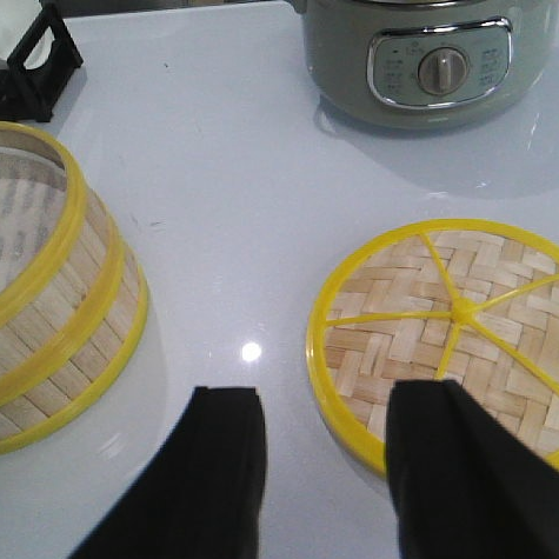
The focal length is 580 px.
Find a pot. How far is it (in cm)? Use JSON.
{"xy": [401, 64], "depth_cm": 48.3}
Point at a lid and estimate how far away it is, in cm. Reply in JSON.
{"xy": [477, 303], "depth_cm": 39.8}
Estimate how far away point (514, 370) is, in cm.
37.0
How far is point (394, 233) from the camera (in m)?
0.470
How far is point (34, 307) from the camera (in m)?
0.349
